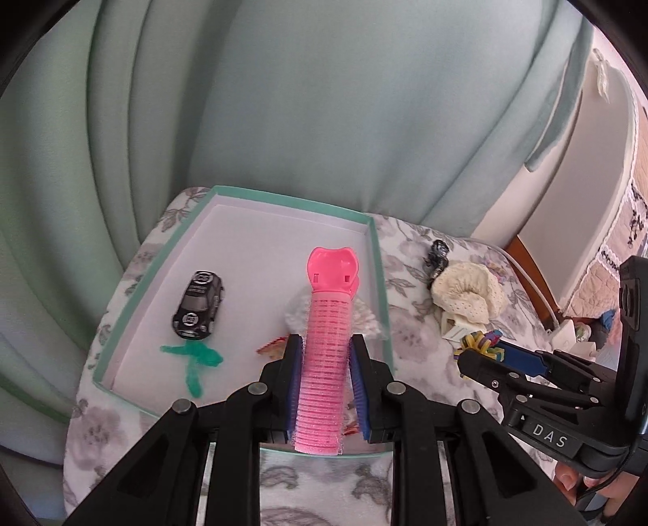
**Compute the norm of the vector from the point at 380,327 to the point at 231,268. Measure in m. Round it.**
around 0.16 m

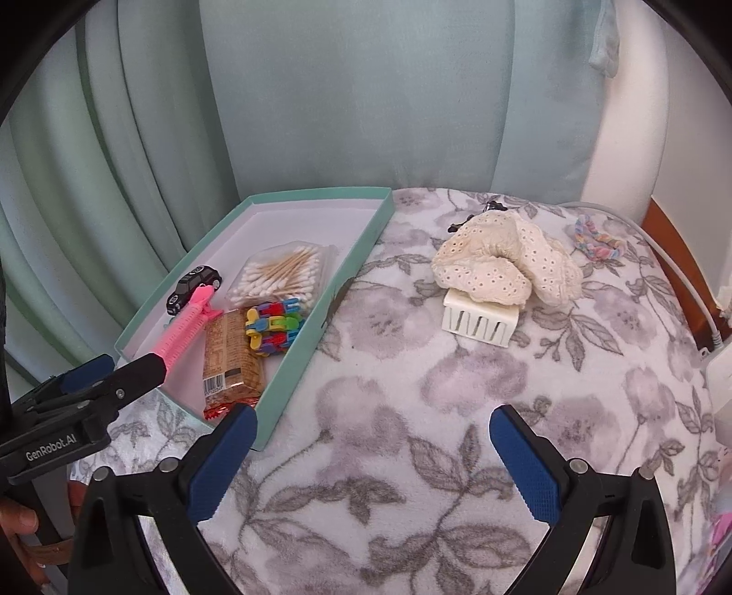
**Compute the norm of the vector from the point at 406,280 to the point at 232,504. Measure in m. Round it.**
around 0.22 m

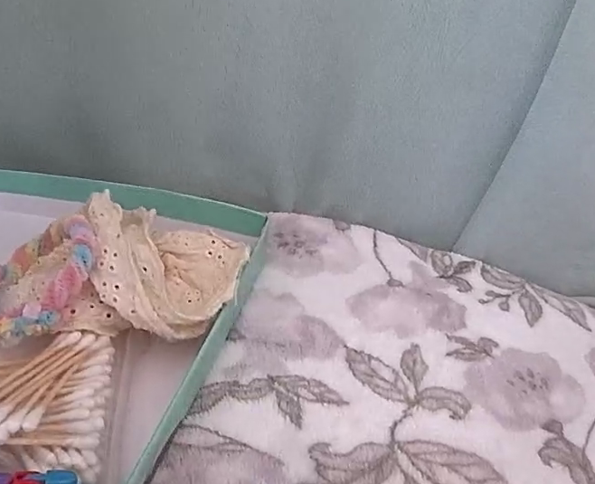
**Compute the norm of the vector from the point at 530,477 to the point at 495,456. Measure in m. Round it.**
around 0.02 m

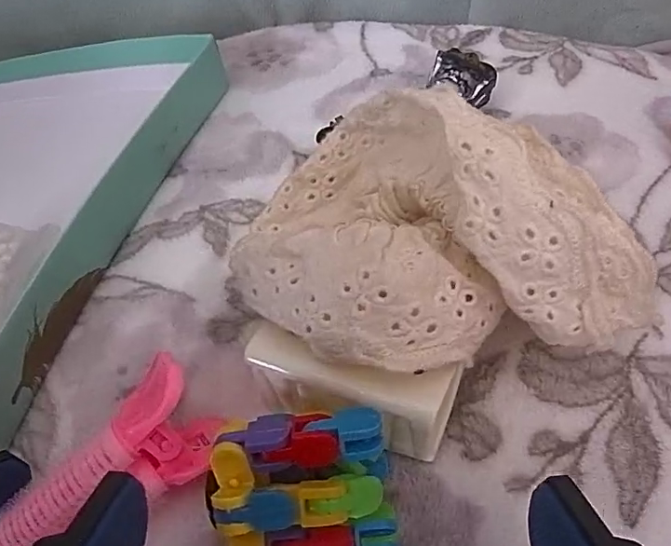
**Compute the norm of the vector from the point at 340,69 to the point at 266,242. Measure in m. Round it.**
around 0.15 m

